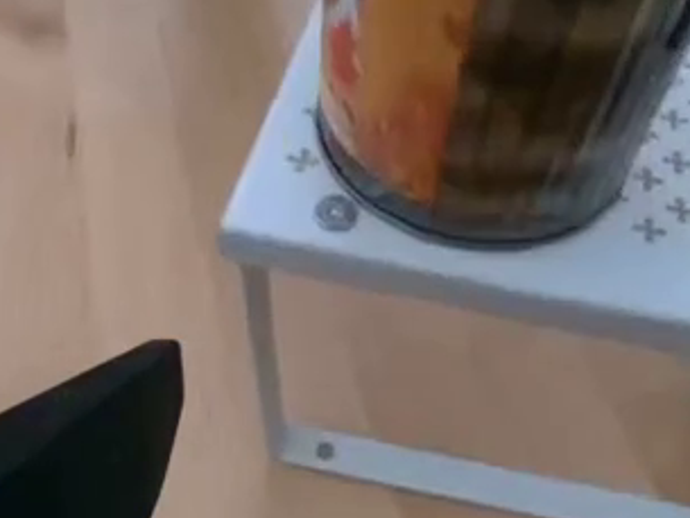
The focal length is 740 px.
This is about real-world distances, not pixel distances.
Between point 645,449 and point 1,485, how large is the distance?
0.841 feet

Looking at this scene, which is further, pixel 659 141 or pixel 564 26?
pixel 659 141

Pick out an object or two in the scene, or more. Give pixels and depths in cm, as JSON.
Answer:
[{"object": "orange-labelled can", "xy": [535, 30], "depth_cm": 11.4}]

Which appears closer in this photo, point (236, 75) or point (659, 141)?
point (659, 141)

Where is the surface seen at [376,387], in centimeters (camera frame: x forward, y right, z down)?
(28.5, 1.3, 5.0)

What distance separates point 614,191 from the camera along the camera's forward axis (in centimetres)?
16.3

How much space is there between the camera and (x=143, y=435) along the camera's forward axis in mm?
94

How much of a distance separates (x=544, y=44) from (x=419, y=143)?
32 millimetres

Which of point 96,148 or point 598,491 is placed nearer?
point 598,491

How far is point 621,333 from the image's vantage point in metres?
0.153

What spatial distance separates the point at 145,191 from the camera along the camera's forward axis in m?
0.340

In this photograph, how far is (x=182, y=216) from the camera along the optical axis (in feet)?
1.090

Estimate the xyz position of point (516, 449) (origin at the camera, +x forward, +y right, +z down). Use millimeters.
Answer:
(272, 64, 71)

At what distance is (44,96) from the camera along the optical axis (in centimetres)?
37.5

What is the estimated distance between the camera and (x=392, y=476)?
0.263m

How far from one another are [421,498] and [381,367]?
53 mm

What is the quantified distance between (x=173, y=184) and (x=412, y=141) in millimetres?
224

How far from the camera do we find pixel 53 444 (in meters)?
0.075
